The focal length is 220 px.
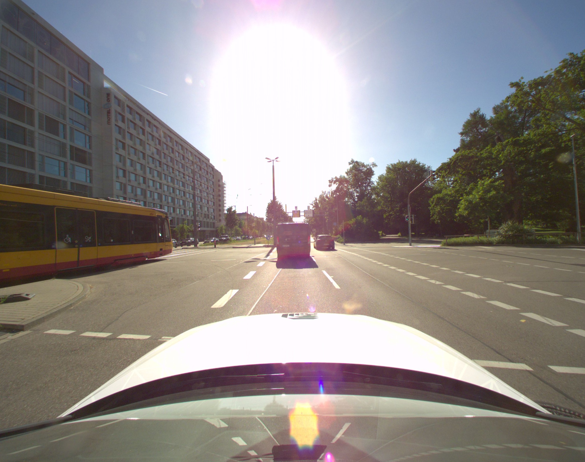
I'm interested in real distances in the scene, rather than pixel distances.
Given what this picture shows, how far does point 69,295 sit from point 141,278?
2418 millimetres

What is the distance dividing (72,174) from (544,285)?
5514cm

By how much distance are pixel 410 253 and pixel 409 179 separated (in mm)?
40823

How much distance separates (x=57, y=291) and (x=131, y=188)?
52114mm

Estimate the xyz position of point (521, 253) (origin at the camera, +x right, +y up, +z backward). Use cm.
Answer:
(1274, -131, -1239)

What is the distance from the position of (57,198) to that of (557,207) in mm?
58182

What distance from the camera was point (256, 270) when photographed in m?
8.97

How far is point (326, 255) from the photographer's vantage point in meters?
14.6

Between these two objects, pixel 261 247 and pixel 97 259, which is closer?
pixel 97 259

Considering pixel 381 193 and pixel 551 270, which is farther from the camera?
pixel 381 193

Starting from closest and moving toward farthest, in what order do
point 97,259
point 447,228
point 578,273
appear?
1. point 578,273
2. point 97,259
3. point 447,228

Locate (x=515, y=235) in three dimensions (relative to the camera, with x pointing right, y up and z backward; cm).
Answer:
(1834, -46, -1836)

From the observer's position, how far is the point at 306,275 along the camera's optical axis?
25.7 ft

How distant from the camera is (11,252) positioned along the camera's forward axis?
690 cm

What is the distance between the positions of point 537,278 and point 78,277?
601 inches

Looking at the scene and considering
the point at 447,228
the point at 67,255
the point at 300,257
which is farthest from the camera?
the point at 447,228

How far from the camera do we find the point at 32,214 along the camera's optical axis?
7506 mm

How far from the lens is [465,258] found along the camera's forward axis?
35.9 ft

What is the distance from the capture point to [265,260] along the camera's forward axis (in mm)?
12122

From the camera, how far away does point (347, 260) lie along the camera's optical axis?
11785 mm

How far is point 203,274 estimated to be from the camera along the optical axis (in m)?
8.19

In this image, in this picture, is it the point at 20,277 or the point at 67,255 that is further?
the point at 67,255

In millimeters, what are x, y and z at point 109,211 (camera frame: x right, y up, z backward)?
(-8933, 871, -10444)
